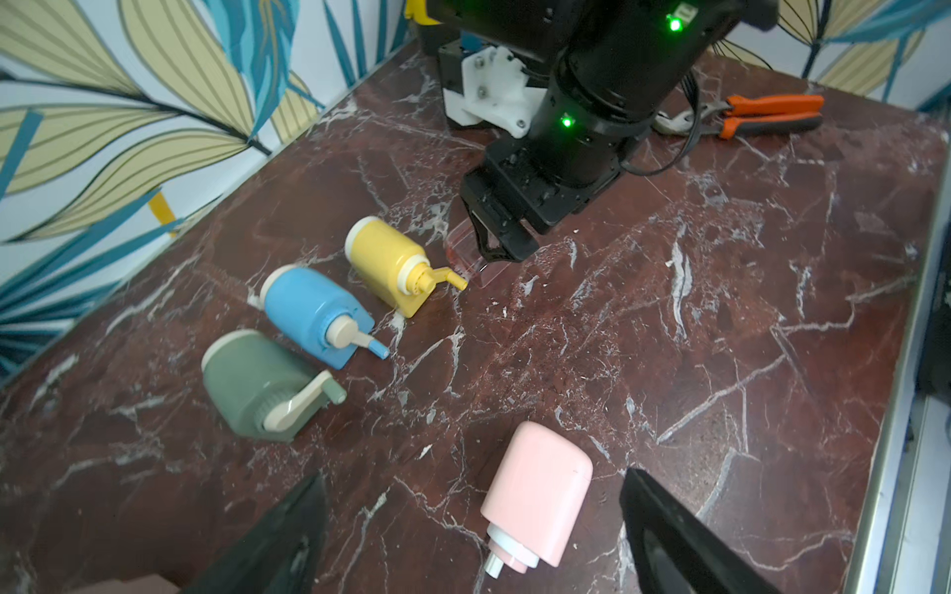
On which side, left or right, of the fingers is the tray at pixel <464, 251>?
left

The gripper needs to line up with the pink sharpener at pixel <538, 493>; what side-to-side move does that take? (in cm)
right by 4.0

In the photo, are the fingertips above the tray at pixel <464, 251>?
no

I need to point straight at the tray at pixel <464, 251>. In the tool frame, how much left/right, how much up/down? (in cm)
left by 1.2 / down by 4.2

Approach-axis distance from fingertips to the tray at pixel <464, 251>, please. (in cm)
29.7

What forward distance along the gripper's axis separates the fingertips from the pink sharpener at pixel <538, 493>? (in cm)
7.0

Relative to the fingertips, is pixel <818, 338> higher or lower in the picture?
higher

